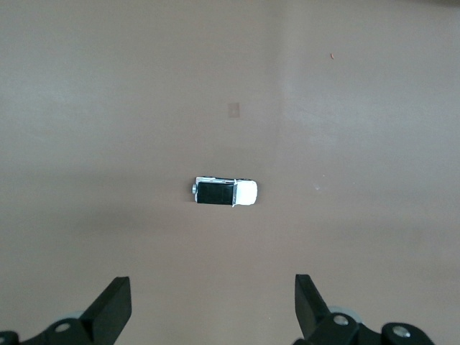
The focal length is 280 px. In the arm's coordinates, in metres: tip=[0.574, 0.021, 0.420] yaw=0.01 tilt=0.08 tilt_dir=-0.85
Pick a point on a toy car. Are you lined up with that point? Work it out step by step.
Toy car: pixel (216, 190)
Spot straight below the gripper: (217, 175)
Gap right in the image ≈ -0.001 m
Gap up in the image ≈ -0.024 m
Image right, in the arm's axes = (cos(yaw), sin(yaw)) = (cos(0.01), sin(0.01)) = (1.000, 0.010)
Image up, in the arm's axes = (-sin(yaw), cos(yaw)) = (-0.010, 1.000)
Move = gap right × image right + gap up × image up = -0.001 × (1.000, 0.010) + (-0.024) × (-0.010, 1.000) = (-0.001, -0.024) m
Target = tip + move = (0.574, 0.021) + (-0.001, -0.024) = (0.573, -0.003) m
Distance to move = √((-0.001)² + (-0.024)²) = 0.024 m
Lined up (within 0.02 m)? 0.024 ≥ 0.02, so no
